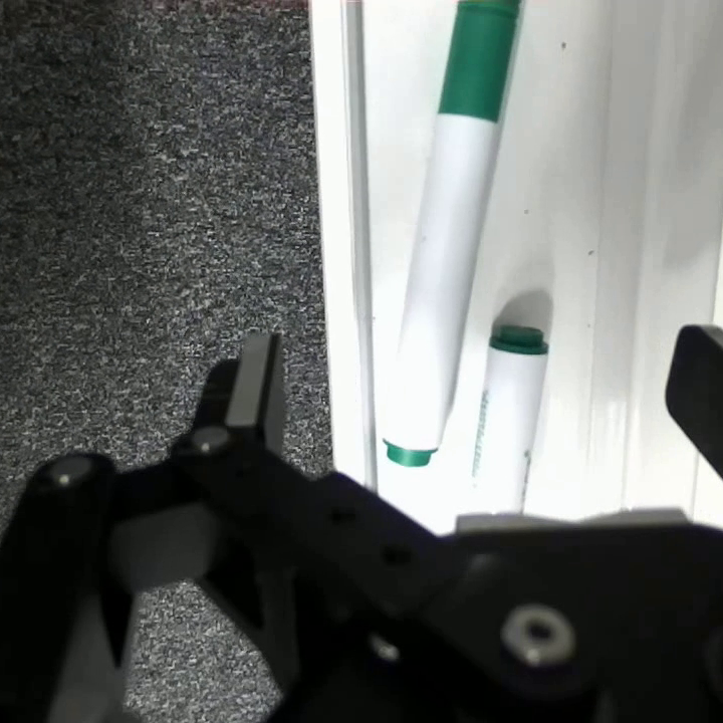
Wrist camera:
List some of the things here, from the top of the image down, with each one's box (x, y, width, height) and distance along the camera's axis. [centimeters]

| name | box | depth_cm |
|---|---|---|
| green and white marker | [384, 0, 135, 467] | 18.1 |
| green and white marker | [469, 325, 79, 188] | 20.2 |

